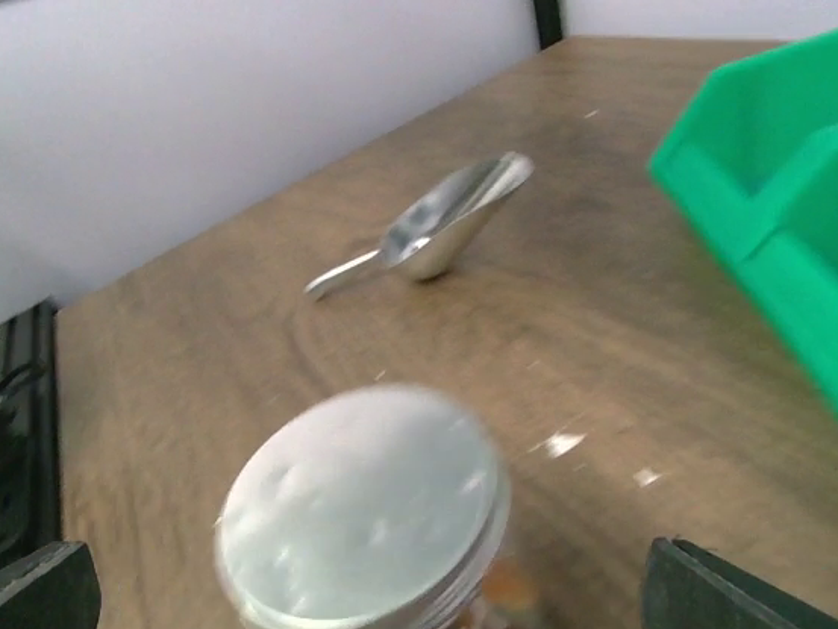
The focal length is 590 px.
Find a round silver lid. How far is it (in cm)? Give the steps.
Location: (362, 503)
Edges: (226, 590), (483, 429)
Span in the image = sqrt((483 - 226)**2 + (590 - 429)**2) = 303 px
Actual span ~ 8.4 cm
Distance = focal length * actual span / span in the image = 590 * 8.4 / 303 = 16.4 cm
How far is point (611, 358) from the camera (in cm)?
31.1
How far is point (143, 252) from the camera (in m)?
0.706
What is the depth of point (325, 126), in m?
0.733
